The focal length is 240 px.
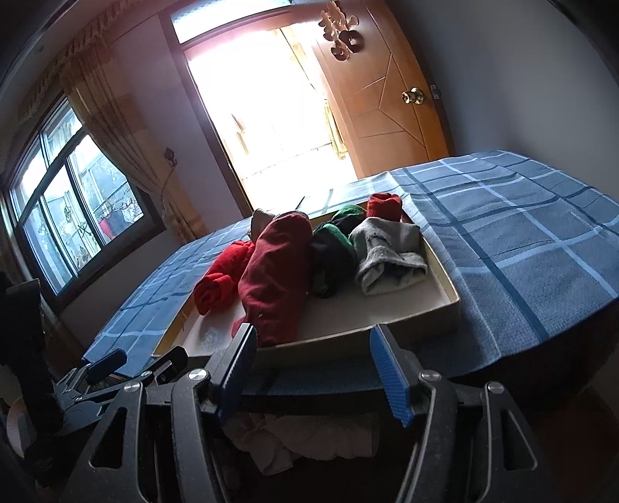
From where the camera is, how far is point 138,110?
3.025 feet

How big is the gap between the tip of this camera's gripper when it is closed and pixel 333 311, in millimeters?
94

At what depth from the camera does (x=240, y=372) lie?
87 millimetres

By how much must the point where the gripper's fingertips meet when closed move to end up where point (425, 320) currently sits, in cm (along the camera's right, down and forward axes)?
(7.5, 0.0, 1.4)

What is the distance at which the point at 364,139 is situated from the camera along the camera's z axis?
1.173 metres

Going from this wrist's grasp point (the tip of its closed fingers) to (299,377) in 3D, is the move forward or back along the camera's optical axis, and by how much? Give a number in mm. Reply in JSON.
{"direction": "forward", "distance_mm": 36}

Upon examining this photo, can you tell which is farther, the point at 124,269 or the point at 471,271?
the point at 124,269

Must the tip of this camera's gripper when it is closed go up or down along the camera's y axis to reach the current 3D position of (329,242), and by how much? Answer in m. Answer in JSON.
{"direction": "up", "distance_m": 0.060}

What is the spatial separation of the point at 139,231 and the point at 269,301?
161.9 cm

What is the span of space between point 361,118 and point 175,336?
126.9cm

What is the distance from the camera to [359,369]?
0.154 metres

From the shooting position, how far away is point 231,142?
1.546 meters

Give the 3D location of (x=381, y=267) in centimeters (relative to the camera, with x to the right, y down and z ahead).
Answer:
(6.2, 0.1, 20.7)

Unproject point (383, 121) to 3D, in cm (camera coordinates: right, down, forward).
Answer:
(32.7, -66.5, 90.7)

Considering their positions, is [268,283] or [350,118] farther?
[350,118]

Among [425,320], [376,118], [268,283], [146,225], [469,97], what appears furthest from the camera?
[146,225]

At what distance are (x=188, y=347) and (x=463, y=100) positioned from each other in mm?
966

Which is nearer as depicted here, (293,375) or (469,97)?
(293,375)

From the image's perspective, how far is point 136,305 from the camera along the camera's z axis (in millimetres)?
477

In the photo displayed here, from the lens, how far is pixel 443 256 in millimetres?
215

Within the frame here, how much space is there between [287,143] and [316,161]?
36.4cm

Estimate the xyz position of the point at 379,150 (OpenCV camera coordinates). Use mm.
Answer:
(349, -601, 1090)

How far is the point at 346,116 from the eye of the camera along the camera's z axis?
119.2 centimetres

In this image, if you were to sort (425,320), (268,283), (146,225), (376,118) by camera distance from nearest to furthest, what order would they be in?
(425,320), (268,283), (376,118), (146,225)

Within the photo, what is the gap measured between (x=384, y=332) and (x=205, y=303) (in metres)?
0.256

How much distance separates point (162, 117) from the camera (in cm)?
101.6

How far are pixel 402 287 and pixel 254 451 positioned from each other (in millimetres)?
270
